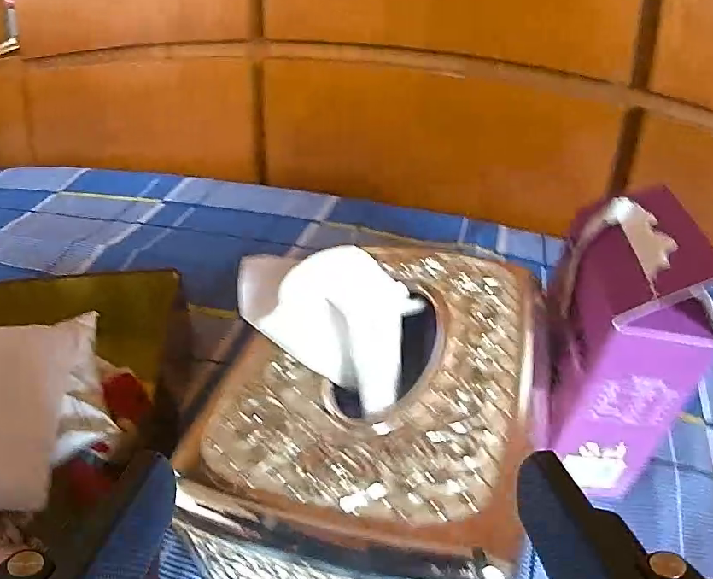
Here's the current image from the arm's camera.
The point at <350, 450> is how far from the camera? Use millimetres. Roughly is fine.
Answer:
154
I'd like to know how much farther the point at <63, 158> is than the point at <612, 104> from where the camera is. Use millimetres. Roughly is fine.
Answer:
217
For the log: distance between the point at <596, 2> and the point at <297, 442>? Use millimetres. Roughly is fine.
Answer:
445
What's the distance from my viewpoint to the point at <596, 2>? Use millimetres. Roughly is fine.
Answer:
383
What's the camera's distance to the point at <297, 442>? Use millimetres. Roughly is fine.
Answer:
158
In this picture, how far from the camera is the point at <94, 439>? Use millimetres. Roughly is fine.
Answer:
215
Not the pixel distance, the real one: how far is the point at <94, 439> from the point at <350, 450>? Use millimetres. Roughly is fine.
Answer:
136
